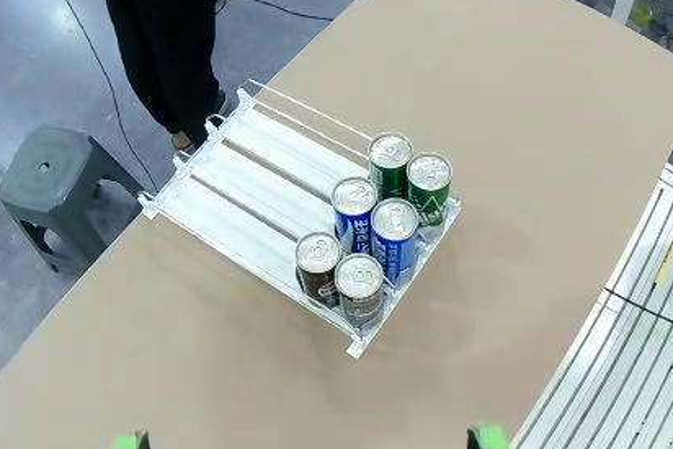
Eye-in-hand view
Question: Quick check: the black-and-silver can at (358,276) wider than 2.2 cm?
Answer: yes

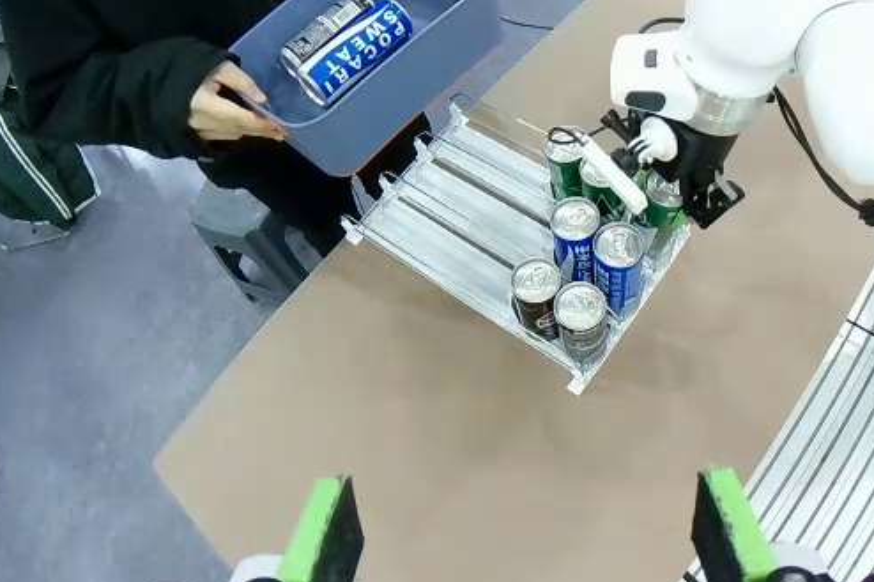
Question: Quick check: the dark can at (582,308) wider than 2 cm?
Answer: yes

